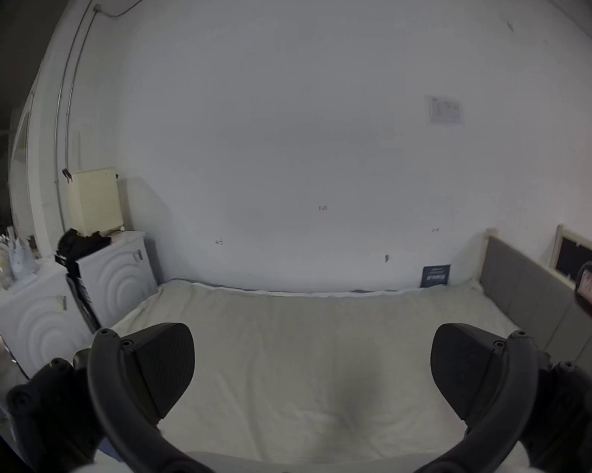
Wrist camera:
What depth would a depth sensor at the camera report for the spot at (421, 293), in cm?
98.4 centimeters from the camera.
The spot at (450, 176) and the spot at (424, 252): which one is nearer to the camera?
The spot at (450, 176) is closest.
camera to the spot at (342, 267) distance pls
(Unit: cm)
Around 114.6 centimeters.
Distance of the spot at (238, 368) from the lens, in cm?
The spot at (238, 368) sits about 66.6 centimeters away.
I need to know: is the spot at (240, 44) over 210 centimeters from the camera? (Y/N)
N
